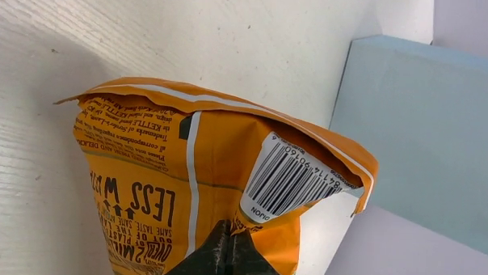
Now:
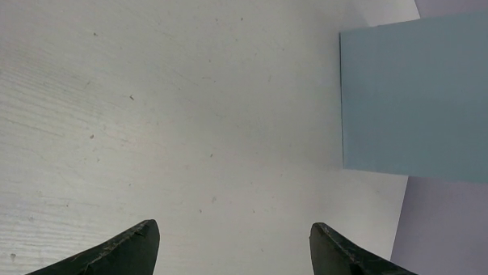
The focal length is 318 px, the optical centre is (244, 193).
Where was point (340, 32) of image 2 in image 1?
[352, 40]
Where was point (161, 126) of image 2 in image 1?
hidden
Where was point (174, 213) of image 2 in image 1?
hidden
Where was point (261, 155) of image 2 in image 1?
hidden
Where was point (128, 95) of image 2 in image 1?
hidden
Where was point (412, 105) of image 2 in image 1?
[402, 143]
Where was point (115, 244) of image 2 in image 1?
on the gripper
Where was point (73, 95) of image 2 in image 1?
[17, 132]
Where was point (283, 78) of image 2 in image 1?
[279, 94]
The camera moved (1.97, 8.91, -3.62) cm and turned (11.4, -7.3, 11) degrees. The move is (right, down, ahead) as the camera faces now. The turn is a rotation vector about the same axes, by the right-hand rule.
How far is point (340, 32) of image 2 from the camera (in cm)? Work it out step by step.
Match in image 1: (352, 40)
Lens distortion: small
With the camera's turn undone = (352, 40) rotated by (-11.4, 7.3, -11) degrees = (364, 86)
Disparity in y = 86 − 32 = 54 px
Pixels from centre = 86 − 193 = -107 px
Depth = (focal length × move down − pixels from centre × move ahead) ÷ disparity = (318 × 8.91 − (-107) × (-3.62)) ÷ 54 = (2833.38 − 387.34) ÷ 54 = 2446.04 ÷ 54 = 45.3 cm
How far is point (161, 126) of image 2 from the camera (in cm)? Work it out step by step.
Match in image 1: hidden, so can't triangulate
Depth ≈ 26.7 cm
